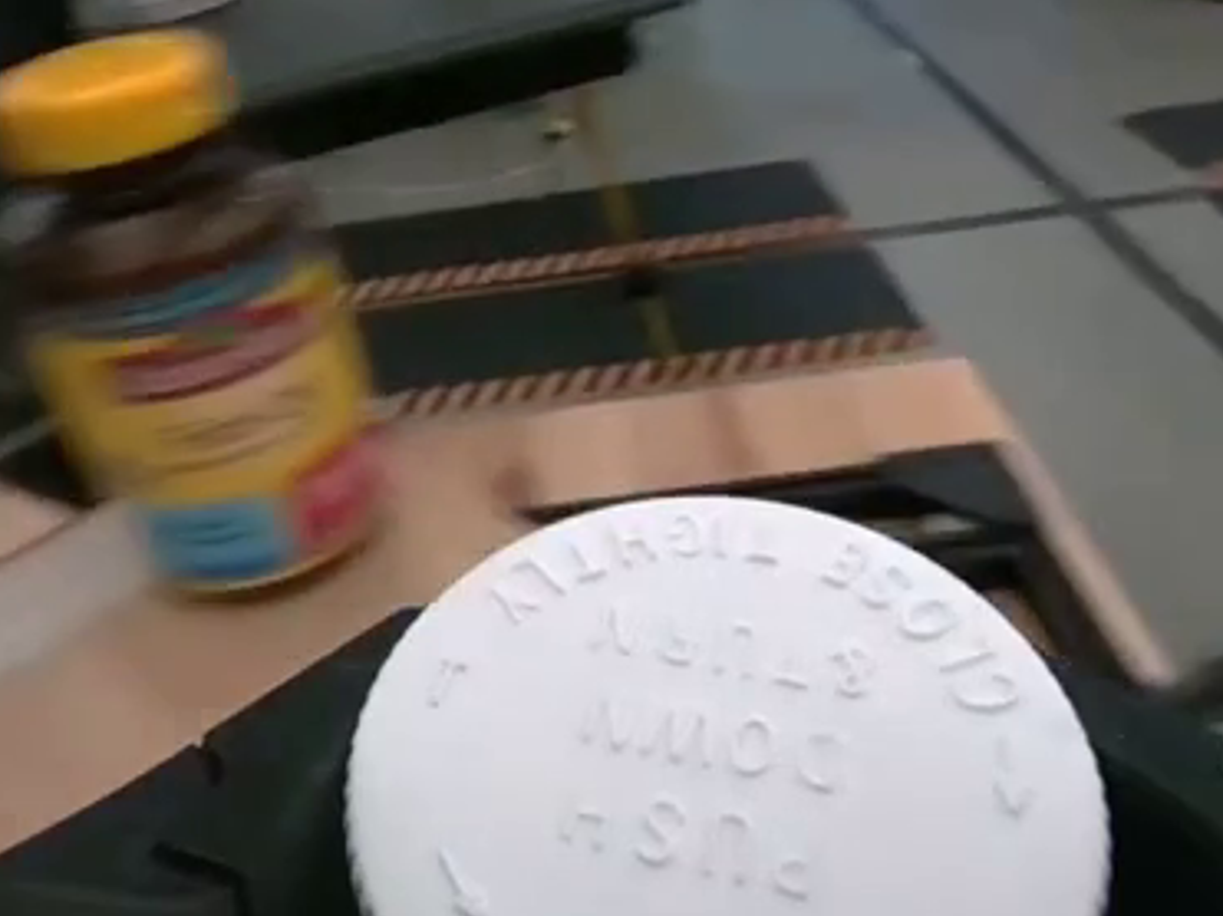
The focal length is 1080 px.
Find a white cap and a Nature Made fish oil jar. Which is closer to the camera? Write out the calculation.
White cap: pixel (733, 818), depth: about 6.7 cm
Nature Made fish oil jar: pixel (159, 242), depth: about 23.2 cm
Comparison: 6.7 < 23.2
Closer: white cap
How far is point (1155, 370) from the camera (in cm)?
194.2
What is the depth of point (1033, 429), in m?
1.852
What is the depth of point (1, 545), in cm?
57.1
